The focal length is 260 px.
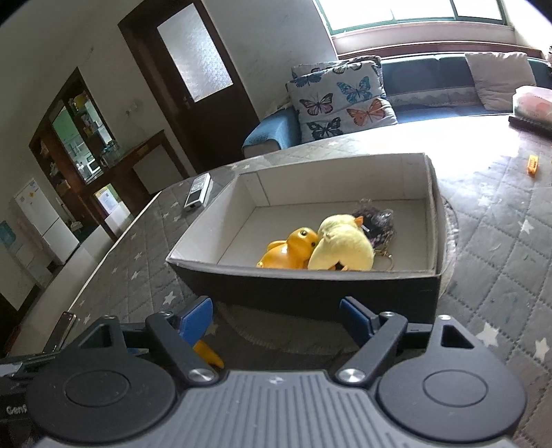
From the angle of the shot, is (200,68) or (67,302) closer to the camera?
(200,68)

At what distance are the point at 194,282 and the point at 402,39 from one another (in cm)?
259.1

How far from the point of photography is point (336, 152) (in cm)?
49.6

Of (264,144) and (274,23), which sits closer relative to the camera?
(264,144)

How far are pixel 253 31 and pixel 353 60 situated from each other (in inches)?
31.79

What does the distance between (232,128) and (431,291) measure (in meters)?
2.41

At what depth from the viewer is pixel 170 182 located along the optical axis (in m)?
2.68

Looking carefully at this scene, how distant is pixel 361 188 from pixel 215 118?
2304mm

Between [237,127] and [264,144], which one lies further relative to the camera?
[237,127]

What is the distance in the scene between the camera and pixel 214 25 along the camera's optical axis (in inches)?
57.75

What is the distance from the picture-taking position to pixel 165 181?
267.0 cm

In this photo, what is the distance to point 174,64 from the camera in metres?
1.96

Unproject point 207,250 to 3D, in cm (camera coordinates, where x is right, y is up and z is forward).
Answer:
(-9.3, -1.7, 34.0)

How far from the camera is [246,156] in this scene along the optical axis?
52.79 inches

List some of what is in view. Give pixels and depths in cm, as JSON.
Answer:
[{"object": "orange rubber duck", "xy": [289, 249], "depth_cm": 26.7}, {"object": "dark tangled trinket", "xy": [375, 222], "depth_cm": 25.3}, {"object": "yellow plush chick", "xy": [341, 246], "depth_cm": 21.2}]

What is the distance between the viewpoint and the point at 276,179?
374 mm

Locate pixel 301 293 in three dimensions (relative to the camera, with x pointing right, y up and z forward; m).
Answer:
(0.020, -0.044, 0.202)

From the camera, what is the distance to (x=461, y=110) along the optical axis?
119.2cm
